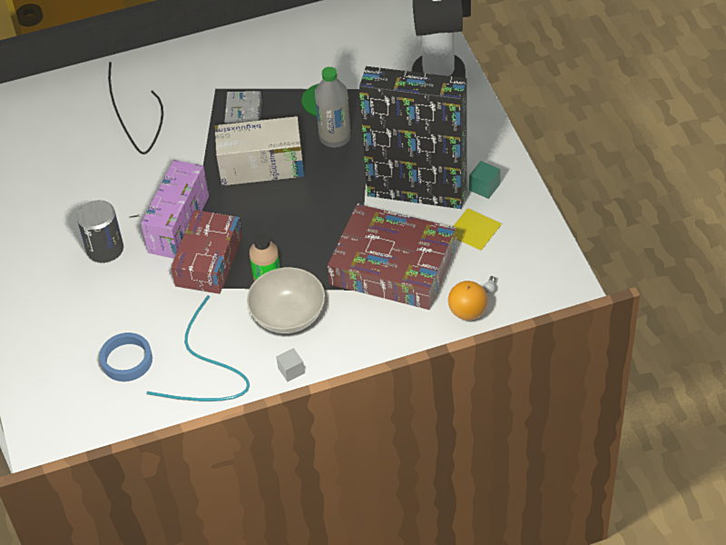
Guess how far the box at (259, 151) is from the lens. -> about 318 cm
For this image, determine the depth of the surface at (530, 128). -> about 434 cm
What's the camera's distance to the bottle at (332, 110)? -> about 321 cm
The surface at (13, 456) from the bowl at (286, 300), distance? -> about 58 cm
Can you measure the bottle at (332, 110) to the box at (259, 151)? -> about 17 cm
